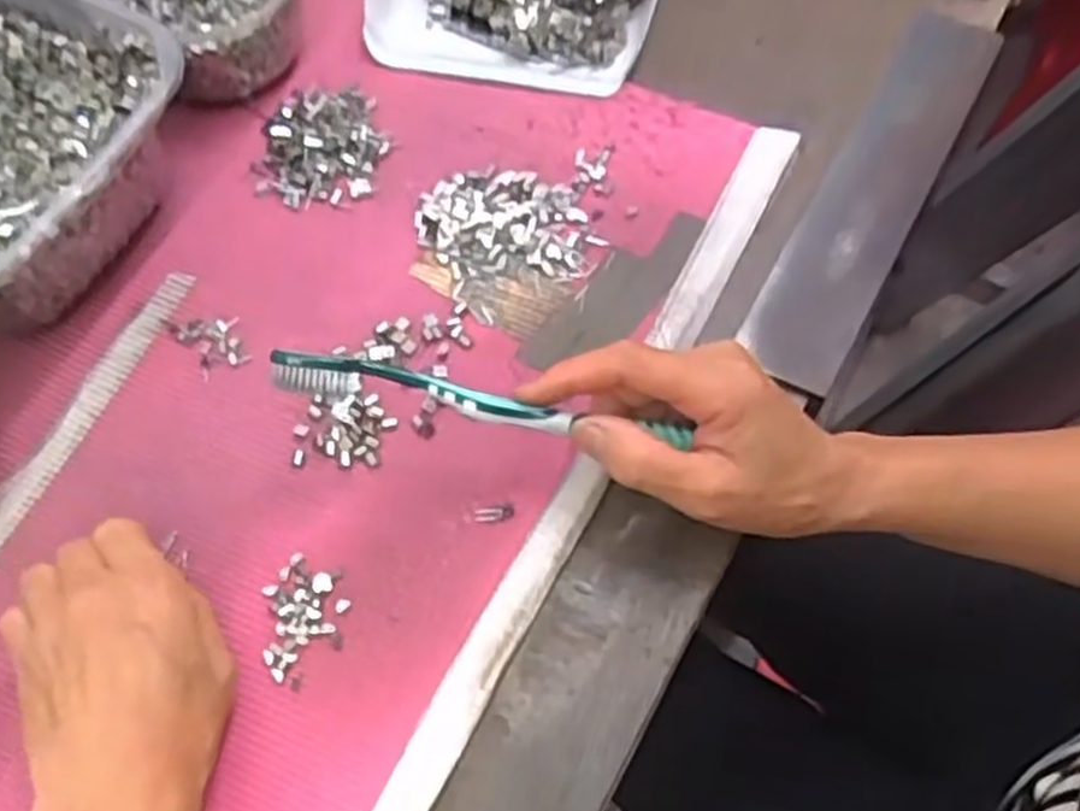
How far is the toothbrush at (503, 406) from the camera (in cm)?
37.7
